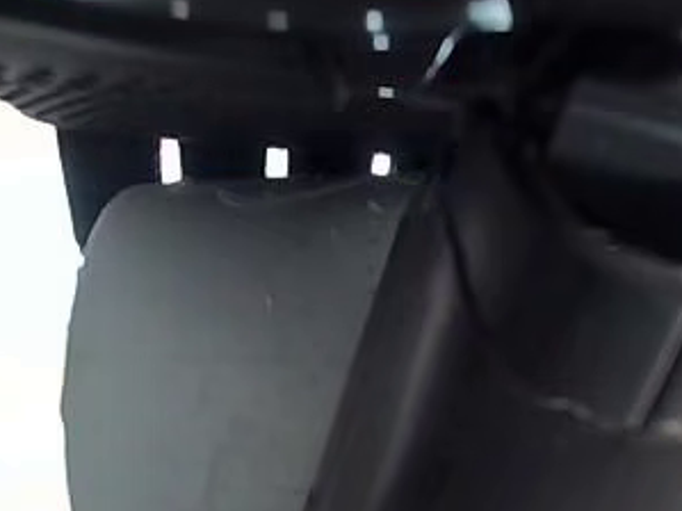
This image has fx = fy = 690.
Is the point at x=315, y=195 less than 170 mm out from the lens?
yes
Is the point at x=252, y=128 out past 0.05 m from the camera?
yes
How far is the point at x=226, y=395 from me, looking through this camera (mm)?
roughly 76 mm
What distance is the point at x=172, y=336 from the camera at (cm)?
roughly 7.7 cm
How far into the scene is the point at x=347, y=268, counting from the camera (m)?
roughly 0.078 m
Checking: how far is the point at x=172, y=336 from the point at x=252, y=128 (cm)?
roughly 2.5 cm
